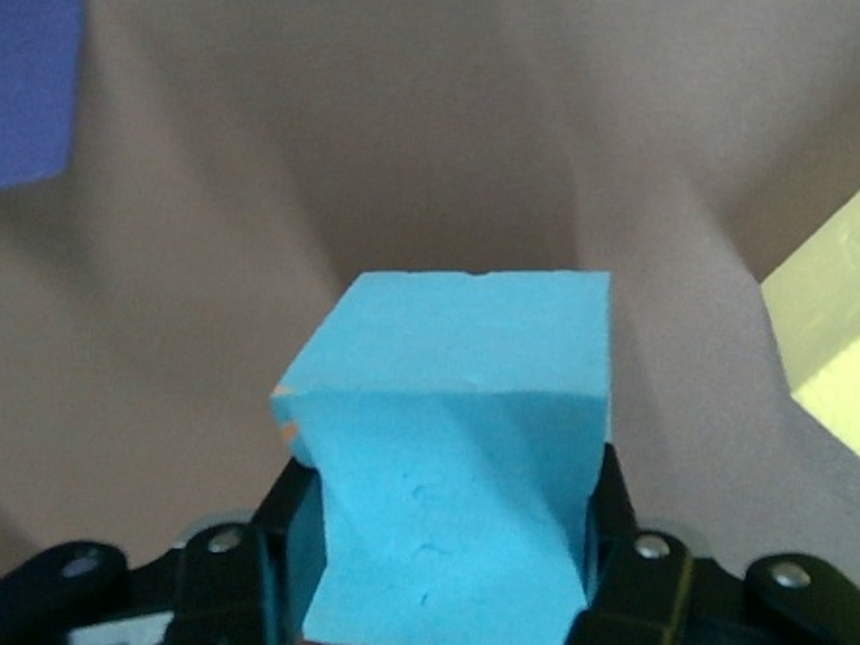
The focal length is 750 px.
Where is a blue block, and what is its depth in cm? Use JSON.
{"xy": [445, 400], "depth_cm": 12.8}
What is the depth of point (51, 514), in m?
0.28
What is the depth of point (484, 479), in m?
0.13
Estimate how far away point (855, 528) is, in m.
0.21
